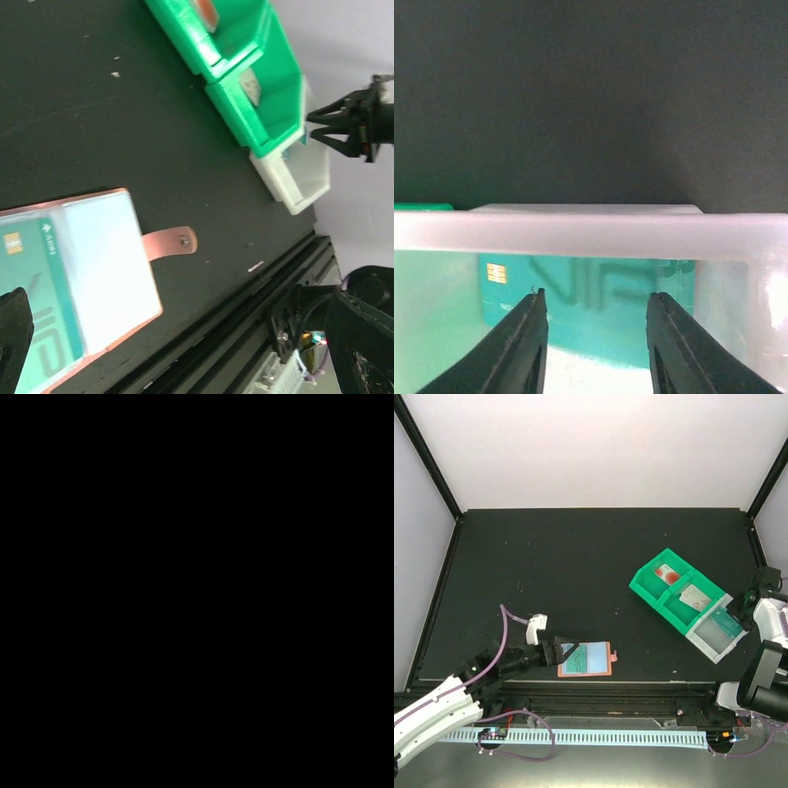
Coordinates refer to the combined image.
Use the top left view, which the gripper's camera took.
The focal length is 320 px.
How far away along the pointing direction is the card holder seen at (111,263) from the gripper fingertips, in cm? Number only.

10.4

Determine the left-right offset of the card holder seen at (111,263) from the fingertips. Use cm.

4.6 to the left

